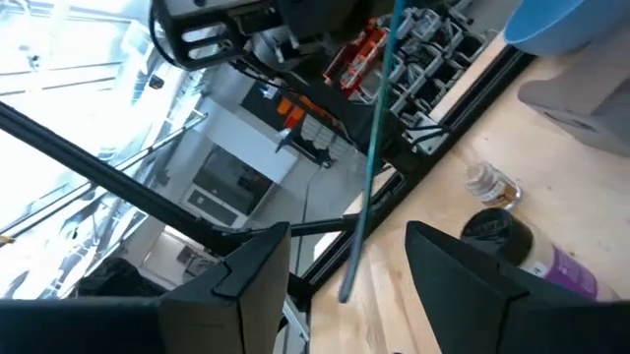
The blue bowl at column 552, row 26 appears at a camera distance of 37.9 cm.
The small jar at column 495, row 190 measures 3.8 cm across.
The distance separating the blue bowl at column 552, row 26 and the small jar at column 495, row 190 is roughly 21.5 cm.
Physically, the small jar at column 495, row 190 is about 6.7 cm in length.
